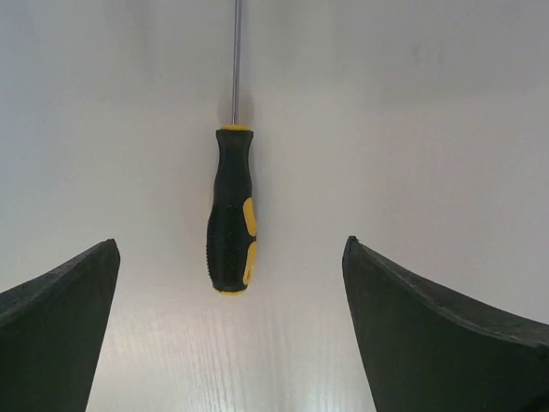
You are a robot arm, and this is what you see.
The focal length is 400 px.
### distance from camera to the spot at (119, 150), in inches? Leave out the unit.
7.8

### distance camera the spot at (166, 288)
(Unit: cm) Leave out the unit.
22.2

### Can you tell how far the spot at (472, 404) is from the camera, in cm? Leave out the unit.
7.3

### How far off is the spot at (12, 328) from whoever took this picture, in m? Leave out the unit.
0.073

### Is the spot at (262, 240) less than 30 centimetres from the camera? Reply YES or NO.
YES

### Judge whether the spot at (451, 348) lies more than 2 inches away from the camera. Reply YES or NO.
YES

